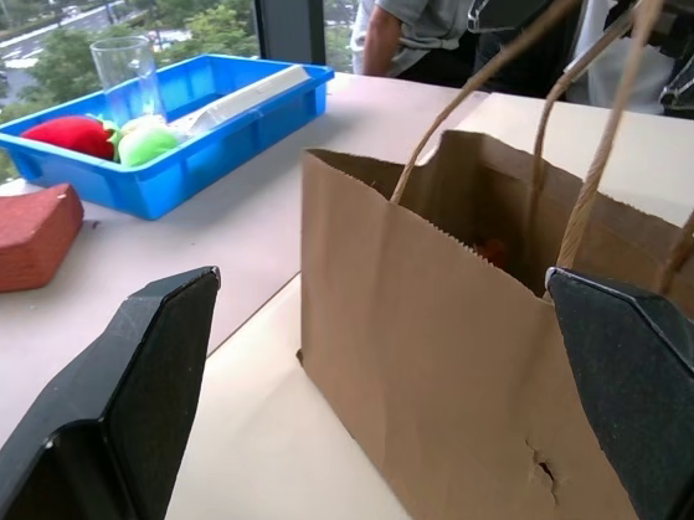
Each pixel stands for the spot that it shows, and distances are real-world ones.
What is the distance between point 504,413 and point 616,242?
9.8 cm

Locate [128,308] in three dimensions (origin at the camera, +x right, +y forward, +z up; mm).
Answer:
(-34, 76, -8)

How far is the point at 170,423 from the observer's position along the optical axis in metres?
0.074

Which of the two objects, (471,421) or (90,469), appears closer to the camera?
(90,469)

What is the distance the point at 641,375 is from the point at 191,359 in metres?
0.071

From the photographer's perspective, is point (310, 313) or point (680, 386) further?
point (310, 313)

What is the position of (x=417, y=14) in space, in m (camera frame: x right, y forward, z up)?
(0.174, 1.224, 0.609)

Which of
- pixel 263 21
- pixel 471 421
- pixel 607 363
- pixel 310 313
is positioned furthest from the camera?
pixel 263 21

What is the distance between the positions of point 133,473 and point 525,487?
133 millimetres

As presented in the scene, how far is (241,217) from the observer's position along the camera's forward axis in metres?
0.449

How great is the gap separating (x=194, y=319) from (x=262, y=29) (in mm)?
1308

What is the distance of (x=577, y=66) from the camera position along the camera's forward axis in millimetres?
189

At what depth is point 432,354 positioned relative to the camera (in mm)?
181

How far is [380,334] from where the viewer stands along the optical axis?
20.8 cm

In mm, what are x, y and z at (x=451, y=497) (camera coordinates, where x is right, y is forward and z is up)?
(41, 194, -94)

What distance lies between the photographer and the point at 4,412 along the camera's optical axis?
0.940 feet

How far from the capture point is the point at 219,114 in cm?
50.0

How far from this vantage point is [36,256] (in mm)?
362

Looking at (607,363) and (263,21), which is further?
(263,21)

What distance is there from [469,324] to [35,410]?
0.128 metres

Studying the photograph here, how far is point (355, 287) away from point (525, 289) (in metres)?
0.089

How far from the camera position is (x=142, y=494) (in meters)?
0.066

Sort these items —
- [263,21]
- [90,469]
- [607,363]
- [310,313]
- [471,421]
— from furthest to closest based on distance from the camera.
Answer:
[263,21] > [310,313] > [471,421] > [607,363] > [90,469]
